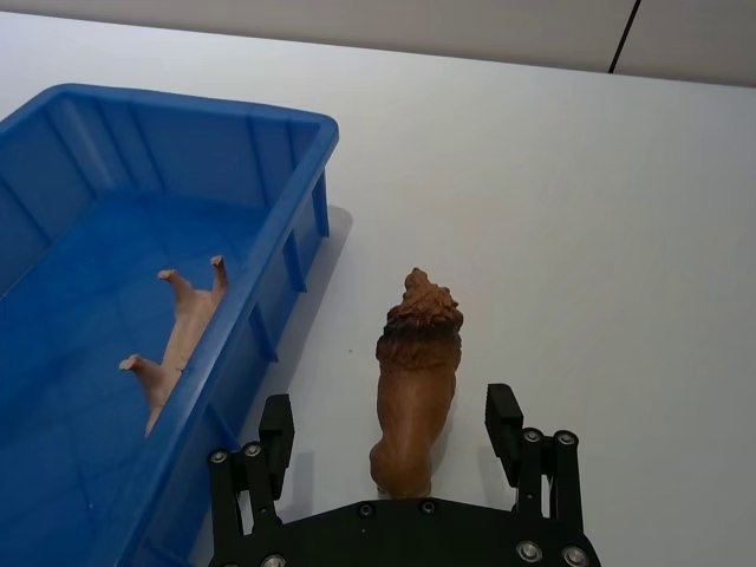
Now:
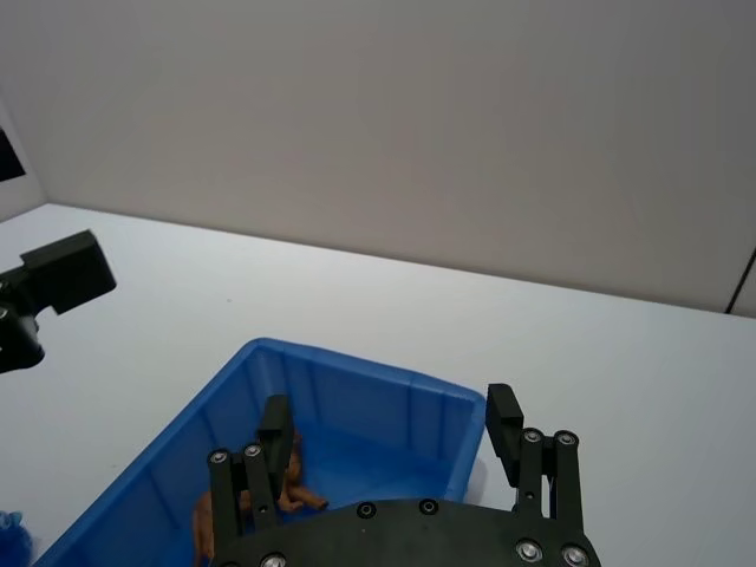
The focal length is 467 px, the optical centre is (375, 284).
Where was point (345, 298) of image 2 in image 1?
[200, 76]
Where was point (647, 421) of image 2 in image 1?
[519, 167]
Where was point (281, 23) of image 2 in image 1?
out of view
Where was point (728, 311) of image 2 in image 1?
[611, 70]
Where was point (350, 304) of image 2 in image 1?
[206, 82]
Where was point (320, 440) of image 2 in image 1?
[165, 206]
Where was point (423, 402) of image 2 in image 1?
[267, 136]
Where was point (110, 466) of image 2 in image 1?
out of view
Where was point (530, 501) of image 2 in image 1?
on the gripper
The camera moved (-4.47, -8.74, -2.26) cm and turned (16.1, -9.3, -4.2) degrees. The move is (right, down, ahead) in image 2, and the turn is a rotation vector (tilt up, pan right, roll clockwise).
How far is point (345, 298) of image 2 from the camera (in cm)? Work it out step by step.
In image 1: (200, 76)
Lens distortion: small
Corrected for the turn = (200, 76) rotated by (-16.1, 9.3, 4.2) degrees = (302, 217)
Disparity in y = 217 − 298 = -81 px
Pixels from centre = 217 − 284 = -67 px
Depth = (focal length × move down − pixels from centre × move ahead) / disparity = (467 × (-8.74) − (-67) × (-2.26)) / (-81) = (-4081.58 − 151.42) / (-81) = -4233 / (-81) = 52.3 cm
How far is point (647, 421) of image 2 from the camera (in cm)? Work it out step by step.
In image 1: (519, 167)
Lens distortion: small
Corrected for the turn = (519, 167) rotated by (-16.1, 9.3, 4.2) degrees = (606, 312)
Disparity in y = 312 − 421 = -109 px
Pixels from centre = 312 − 284 = 28 px
Depth = (focal length × move down − pixels from centre × move ahead) / disparity = (467 × (-8.74) − 28 × (-2.26)) / (-109) = (-4081.58 − (-63.28)) / (-109) = -4018.3 / (-109) = 36.9 cm
